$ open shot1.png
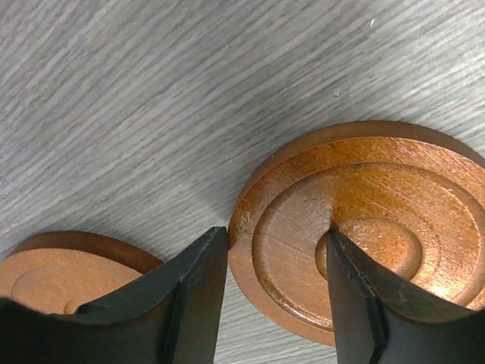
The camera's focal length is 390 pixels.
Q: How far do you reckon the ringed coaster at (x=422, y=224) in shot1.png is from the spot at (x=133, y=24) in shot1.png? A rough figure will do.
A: 115 millimeters
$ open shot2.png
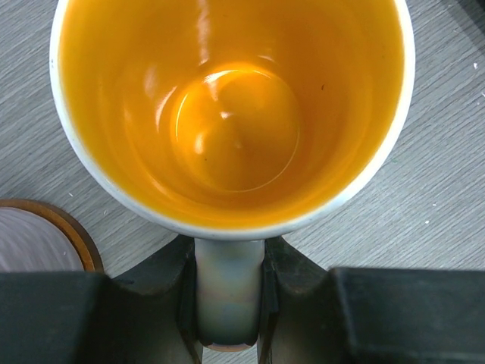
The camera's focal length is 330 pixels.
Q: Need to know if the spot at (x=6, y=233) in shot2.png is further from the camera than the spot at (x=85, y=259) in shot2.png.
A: Nope
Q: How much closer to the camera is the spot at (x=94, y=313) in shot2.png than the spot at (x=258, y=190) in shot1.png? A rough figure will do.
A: 102 millimeters
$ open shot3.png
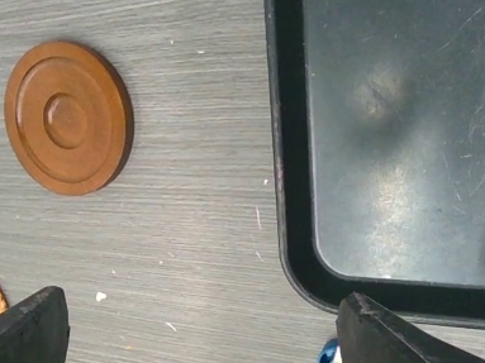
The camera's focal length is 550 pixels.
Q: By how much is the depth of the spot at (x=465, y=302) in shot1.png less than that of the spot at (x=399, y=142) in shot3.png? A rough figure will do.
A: 174 millimeters
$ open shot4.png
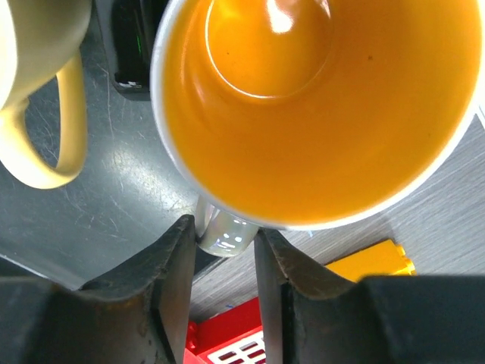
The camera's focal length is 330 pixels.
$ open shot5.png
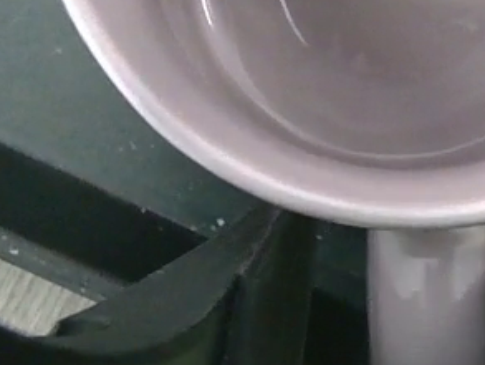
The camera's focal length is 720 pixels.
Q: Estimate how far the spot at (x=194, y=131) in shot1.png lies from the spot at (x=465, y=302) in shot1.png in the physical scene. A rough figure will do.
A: 123 millimeters
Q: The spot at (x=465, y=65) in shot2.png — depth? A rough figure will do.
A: 209 millimeters
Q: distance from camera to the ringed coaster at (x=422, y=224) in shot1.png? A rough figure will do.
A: 129 millimeters
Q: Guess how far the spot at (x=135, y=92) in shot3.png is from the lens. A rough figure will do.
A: 378 millimeters
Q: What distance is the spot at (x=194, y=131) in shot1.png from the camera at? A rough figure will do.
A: 139 millimeters
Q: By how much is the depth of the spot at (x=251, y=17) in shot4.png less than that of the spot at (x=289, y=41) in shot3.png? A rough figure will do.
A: 162 millimeters
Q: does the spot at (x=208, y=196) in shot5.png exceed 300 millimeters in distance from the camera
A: Nope
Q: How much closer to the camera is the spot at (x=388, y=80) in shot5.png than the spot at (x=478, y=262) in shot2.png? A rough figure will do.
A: 47 millimeters
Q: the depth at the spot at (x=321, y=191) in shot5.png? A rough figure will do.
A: 83 millimeters
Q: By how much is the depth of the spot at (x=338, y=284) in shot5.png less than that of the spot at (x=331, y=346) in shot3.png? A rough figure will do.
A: 175 millimeters
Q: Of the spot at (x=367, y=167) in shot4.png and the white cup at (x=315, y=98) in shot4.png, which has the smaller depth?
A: The spot at (x=367, y=167) in shot4.png
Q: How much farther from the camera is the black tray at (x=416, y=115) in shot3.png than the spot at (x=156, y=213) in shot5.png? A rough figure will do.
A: 134 millimeters
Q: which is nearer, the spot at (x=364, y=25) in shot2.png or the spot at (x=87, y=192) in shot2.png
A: The spot at (x=364, y=25) in shot2.png
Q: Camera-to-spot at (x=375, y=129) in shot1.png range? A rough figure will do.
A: 119 millimeters
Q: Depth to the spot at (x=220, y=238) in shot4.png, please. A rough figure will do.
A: 140 millimeters
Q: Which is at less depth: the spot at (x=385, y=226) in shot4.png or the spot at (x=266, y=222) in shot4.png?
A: The spot at (x=266, y=222) in shot4.png
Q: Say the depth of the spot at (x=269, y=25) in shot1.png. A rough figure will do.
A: 114 millimeters
